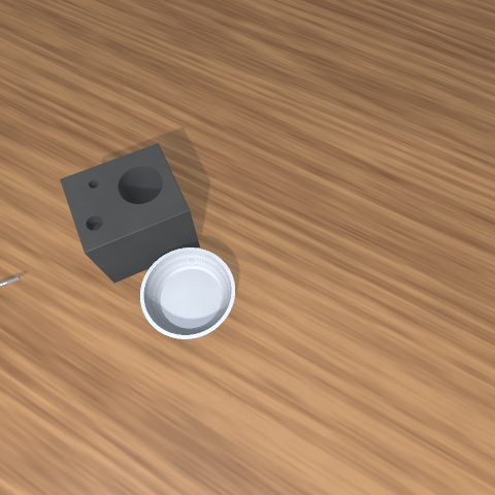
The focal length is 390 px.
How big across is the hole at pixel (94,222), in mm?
12
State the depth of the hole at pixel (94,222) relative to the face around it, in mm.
13
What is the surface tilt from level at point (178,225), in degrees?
90
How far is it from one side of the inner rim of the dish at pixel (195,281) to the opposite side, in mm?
70
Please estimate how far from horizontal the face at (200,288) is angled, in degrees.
0
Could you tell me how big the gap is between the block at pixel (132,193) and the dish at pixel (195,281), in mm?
4
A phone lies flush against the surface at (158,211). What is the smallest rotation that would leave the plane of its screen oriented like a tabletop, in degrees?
0
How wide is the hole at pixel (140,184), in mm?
34
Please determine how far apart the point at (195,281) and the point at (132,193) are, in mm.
90
